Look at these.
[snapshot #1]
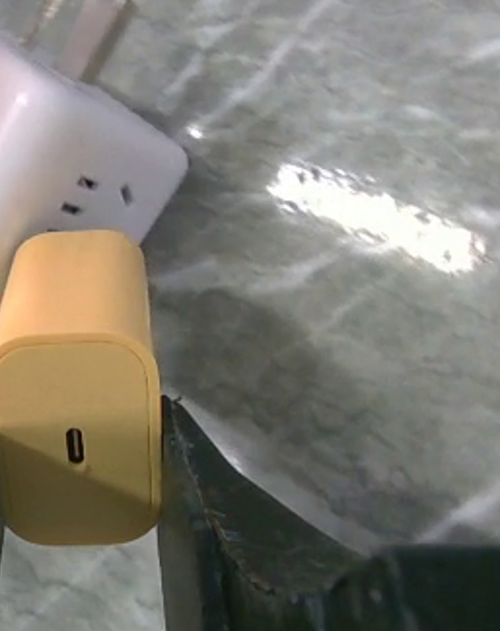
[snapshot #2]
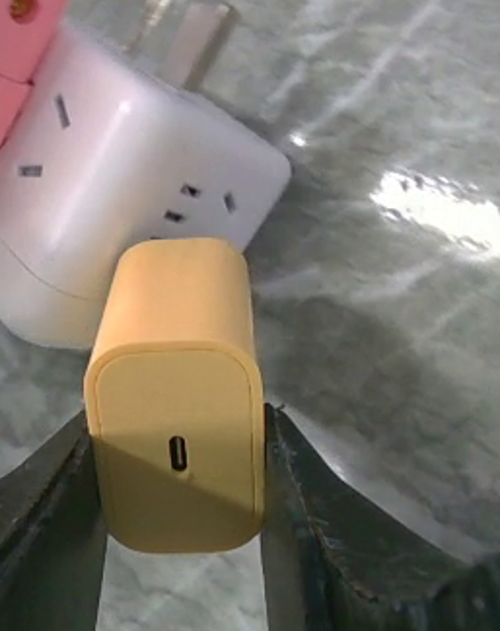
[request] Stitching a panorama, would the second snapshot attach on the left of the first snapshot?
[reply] yes
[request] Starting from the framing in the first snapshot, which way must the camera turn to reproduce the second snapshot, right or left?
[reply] left
